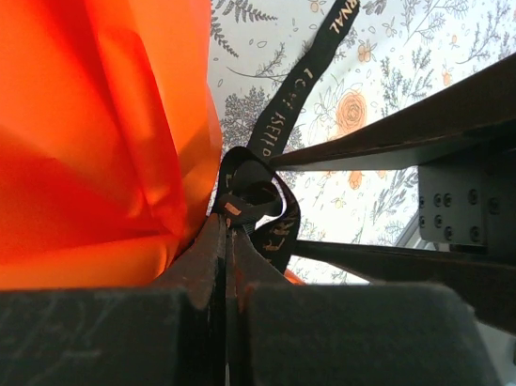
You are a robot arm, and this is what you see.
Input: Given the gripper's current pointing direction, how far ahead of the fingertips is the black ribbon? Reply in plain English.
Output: The forward distance from the fingertips along the gripper's axis to the black ribbon is 0.9 inches.
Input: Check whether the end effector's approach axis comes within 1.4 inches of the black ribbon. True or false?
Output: True
